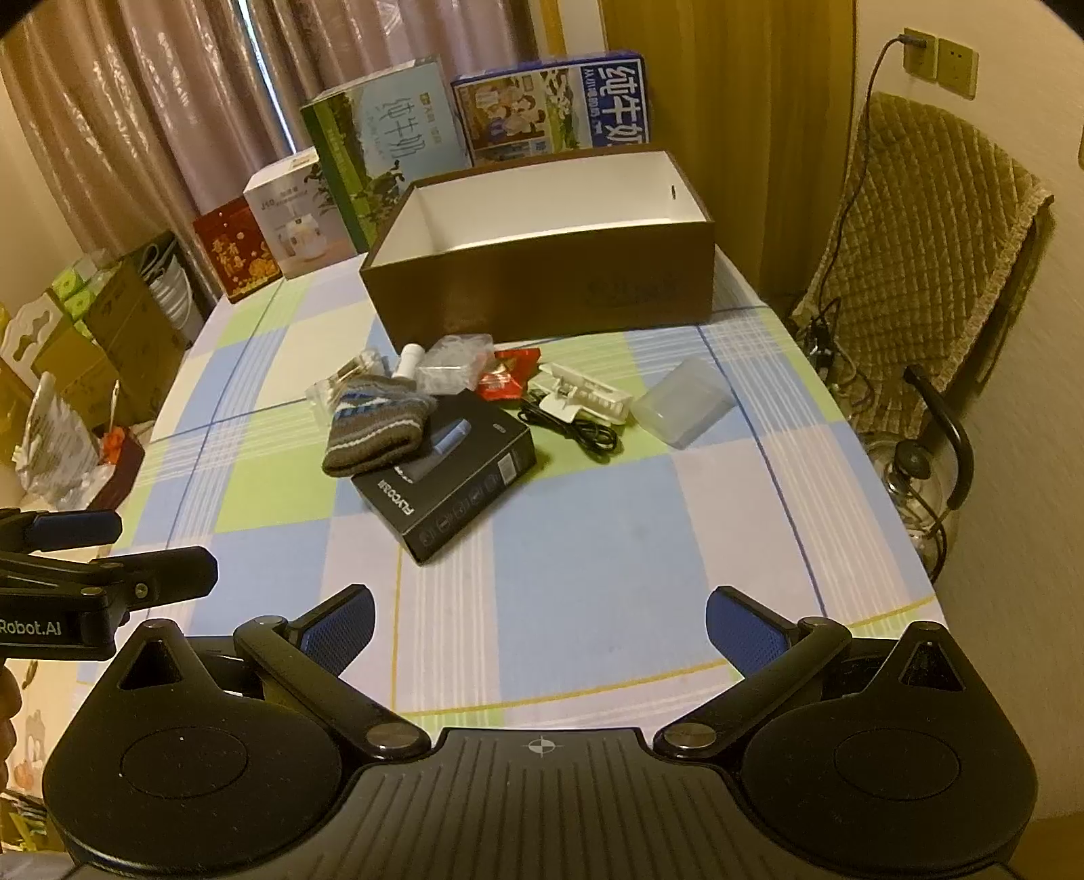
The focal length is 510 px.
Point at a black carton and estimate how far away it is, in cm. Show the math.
Location: (475, 450)
Edges: (385, 521), (507, 412)
Size in the image = √((507 - 385)² + (521 - 412)²) = 164 px
True size ≈ 12.6 cm
Distance from the camera = focal length · true size / size in the image = 510 · 12.6 / 164 = 39.2 cm
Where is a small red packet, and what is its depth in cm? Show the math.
Location: (506, 377)
Edges: (490, 363), (527, 381)
Size in the image = √((527 - 490)² + (381 - 363)²) = 41 px
True size ≈ 3.9 cm
Distance from the camera = focal length · true size / size in the image = 510 · 3.9 / 41 = 48.5 cm
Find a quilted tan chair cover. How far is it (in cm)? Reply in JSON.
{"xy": [946, 227], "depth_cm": 52.3}
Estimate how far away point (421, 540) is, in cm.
36.1
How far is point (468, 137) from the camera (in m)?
0.64
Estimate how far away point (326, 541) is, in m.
0.41
